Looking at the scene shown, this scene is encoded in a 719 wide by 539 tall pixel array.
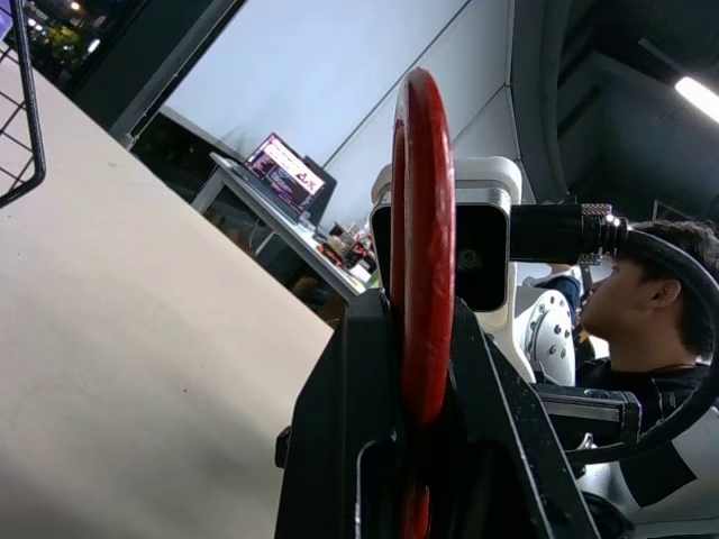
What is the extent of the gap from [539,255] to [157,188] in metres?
0.527

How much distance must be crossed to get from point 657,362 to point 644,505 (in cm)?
67.2

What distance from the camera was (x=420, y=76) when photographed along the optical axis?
66mm

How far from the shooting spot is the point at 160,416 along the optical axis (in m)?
0.225

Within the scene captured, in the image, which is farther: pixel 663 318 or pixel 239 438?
pixel 663 318

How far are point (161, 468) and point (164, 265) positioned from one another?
221 millimetres

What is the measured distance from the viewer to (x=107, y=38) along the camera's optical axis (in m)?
0.988

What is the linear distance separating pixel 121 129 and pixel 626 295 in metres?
1.120

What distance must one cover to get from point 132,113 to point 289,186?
22.53 inches

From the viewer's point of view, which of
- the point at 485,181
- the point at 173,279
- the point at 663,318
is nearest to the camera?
the point at 485,181

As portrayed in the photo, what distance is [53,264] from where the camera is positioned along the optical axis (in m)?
0.267

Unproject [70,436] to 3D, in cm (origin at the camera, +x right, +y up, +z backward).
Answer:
(-11.7, -6.6, -17.8)

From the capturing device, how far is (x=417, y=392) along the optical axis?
0.061 metres

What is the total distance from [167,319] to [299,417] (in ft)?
0.919

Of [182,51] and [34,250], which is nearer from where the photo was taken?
[34,250]

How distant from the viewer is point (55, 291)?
248 mm

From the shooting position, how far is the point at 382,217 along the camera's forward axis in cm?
15.3

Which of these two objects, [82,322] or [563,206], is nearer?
[563,206]

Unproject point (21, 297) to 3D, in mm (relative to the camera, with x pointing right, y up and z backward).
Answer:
(-173, -12, -226)

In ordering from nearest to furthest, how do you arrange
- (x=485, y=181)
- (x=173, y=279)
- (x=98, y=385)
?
1. (x=485, y=181)
2. (x=98, y=385)
3. (x=173, y=279)

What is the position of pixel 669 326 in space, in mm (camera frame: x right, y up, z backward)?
(556, -96, -791)

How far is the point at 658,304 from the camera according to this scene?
0.789m

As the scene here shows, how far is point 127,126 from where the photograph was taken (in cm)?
102.1
